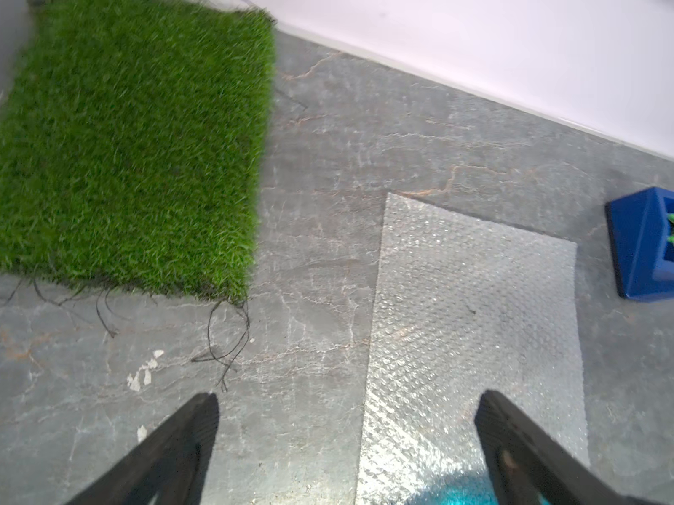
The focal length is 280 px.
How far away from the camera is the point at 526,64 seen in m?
0.423

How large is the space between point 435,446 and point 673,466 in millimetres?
369

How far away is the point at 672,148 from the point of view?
0.552 m

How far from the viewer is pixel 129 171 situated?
0.280 metres

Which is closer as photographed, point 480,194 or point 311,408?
point 311,408

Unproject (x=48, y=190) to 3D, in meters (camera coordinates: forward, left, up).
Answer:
(0.258, 0.262, 0.053)

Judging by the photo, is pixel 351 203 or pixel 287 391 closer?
pixel 287 391

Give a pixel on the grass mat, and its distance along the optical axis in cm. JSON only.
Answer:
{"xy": [122, 144], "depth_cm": 28.3}

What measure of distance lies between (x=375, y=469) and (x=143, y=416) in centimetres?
23.0

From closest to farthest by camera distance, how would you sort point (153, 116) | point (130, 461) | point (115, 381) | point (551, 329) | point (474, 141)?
point (130, 461) < point (115, 381) < point (153, 116) < point (551, 329) < point (474, 141)

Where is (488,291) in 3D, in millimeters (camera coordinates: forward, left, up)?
(379, -204, -49)

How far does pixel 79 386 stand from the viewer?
253mm

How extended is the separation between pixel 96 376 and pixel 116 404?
0.030 metres

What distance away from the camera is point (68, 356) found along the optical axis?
0.840 feet

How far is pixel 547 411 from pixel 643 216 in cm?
30.3

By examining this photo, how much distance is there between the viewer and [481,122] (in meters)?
0.449

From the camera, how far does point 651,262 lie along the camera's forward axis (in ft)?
1.294

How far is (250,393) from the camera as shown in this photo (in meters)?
0.285
